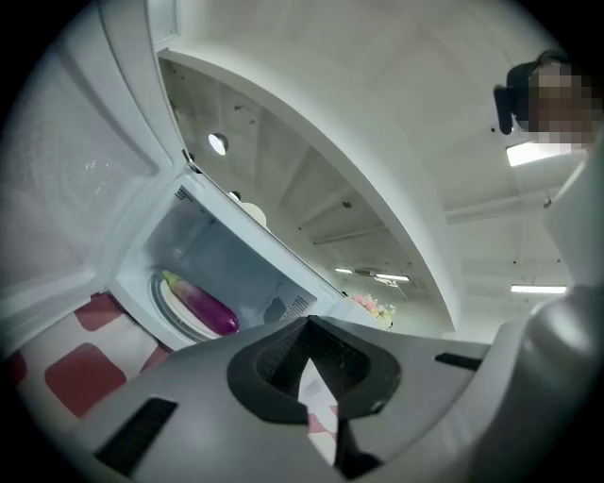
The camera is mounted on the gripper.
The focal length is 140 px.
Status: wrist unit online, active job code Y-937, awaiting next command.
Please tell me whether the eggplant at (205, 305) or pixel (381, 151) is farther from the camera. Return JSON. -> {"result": "pixel (381, 151)"}
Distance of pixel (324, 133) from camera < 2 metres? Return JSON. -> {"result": true}
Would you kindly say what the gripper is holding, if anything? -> The gripper does not appear to be holding anything.
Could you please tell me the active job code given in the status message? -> The active job code is Y-937.
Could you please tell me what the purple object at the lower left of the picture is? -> It is an eggplant with a green stem end.
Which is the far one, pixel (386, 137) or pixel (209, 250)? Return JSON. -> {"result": "pixel (386, 137)"}
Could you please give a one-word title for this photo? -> Microwave
